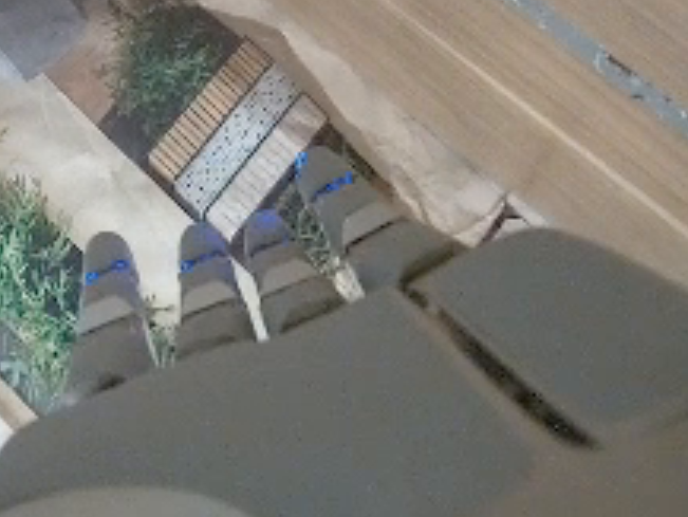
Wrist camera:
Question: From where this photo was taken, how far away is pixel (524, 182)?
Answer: approx. 53.4 cm

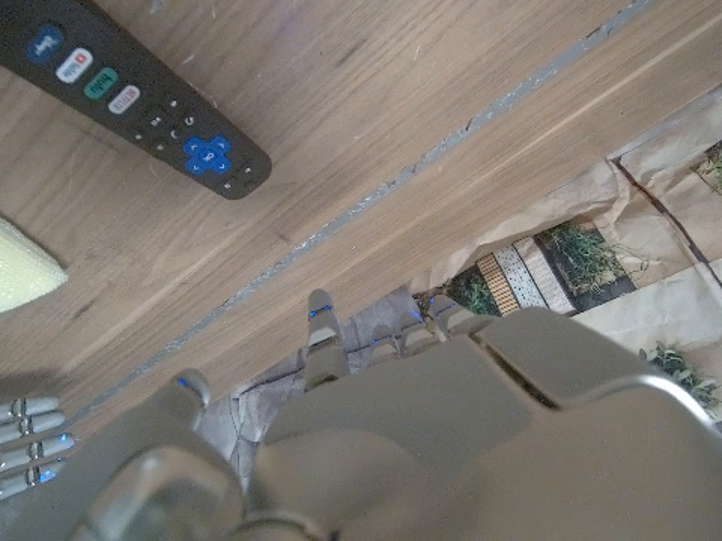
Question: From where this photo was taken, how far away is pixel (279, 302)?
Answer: approx. 43.4 cm

